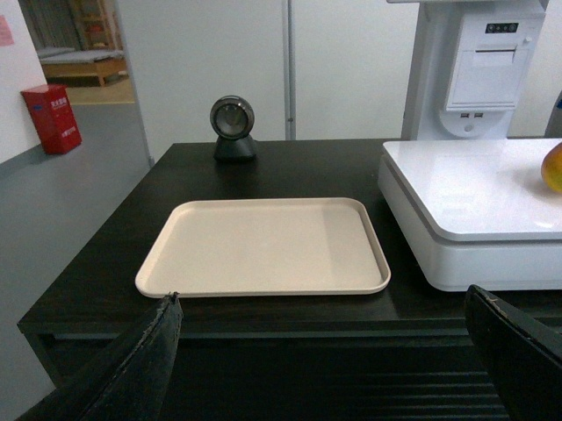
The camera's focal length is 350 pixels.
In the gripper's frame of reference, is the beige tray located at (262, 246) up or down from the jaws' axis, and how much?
211 mm down
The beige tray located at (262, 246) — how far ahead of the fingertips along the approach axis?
325 mm
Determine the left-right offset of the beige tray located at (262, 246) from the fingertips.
44 mm to the left
